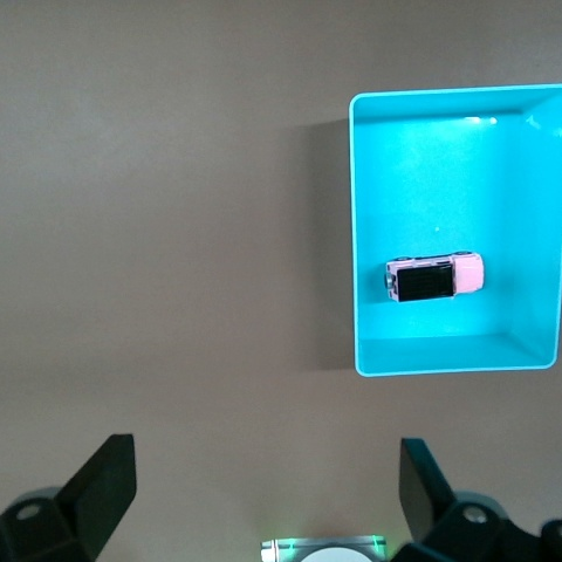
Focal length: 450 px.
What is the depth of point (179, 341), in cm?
64.4
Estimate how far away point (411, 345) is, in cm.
61.0
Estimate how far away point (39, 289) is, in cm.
63.0
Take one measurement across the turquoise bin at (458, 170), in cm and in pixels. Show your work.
Real span ~ 32.3 cm
Edges: (462, 89), (469, 370)
Span in the image = sqrt((469 - 462)**2 + (370 - 89)**2) = 281 px
